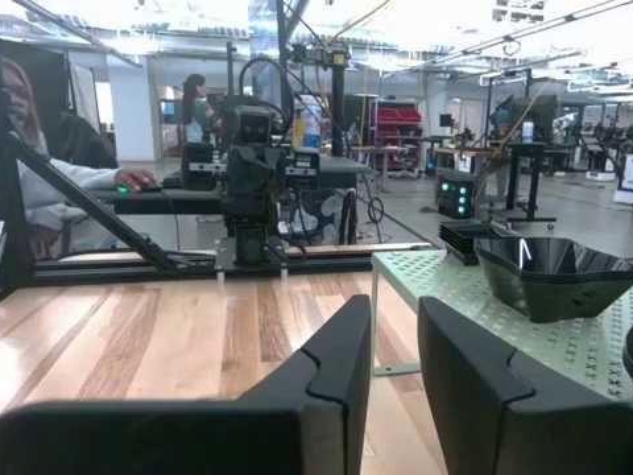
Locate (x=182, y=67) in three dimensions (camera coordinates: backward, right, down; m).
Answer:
(-4.720, -1.419, -1.816)

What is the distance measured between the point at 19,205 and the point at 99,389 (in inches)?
15.64

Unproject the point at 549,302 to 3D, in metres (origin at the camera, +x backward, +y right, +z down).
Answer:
(-0.263, 0.151, 0.042)

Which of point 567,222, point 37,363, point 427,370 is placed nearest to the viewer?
point 427,370

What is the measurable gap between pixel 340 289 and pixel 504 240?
1.308 feet

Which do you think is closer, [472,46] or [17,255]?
[17,255]

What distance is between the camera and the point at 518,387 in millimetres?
59

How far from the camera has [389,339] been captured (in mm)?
534

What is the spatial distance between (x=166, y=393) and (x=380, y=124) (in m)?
4.955

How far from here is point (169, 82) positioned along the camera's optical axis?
4730 mm

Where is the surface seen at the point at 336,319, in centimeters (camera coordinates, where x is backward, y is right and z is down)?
(-9.0, 0.5, 1.7)

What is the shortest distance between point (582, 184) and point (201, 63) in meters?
5.131

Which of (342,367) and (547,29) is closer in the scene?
(342,367)

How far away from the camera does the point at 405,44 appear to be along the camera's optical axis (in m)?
4.913

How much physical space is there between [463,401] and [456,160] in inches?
215.73

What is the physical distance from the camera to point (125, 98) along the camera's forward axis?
15.160ft

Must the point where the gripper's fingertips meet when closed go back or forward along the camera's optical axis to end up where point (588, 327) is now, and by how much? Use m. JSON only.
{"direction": "forward", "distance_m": 0.155}

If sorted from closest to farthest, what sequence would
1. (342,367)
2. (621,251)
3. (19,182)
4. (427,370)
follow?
(342,367) < (427,370) < (19,182) < (621,251)

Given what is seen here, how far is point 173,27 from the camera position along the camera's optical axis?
15.139 feet

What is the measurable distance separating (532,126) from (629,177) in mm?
1684

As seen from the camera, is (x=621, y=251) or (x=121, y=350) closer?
(x=121, y=350)

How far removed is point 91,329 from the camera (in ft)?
1.874

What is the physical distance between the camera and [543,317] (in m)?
0.272

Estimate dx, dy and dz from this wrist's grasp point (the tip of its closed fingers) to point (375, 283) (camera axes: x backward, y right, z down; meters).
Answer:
(-0.322, 0.040, 0.026)

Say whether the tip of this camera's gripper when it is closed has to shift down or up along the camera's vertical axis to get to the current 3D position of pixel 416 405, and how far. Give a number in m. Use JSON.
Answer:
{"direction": "down", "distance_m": 0.143}

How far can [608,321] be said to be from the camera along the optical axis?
271 millimetres

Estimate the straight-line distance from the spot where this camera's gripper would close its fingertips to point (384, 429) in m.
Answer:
0.307
